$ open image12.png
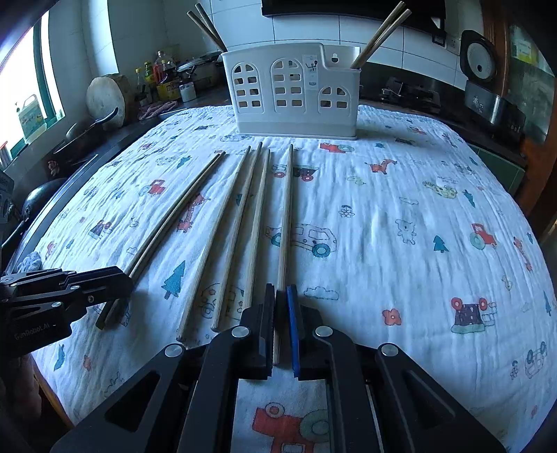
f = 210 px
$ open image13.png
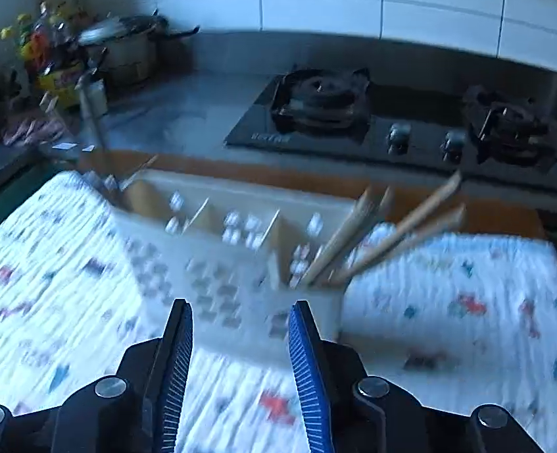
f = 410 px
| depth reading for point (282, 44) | 1037 millimeters |
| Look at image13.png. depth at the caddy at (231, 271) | 291 millimeters |
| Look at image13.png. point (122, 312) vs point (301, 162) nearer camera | point (122, 312) |
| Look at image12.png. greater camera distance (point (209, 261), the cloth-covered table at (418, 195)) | the cloth-covered table at (418, 195) |
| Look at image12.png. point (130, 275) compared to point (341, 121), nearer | point (130, 275) |
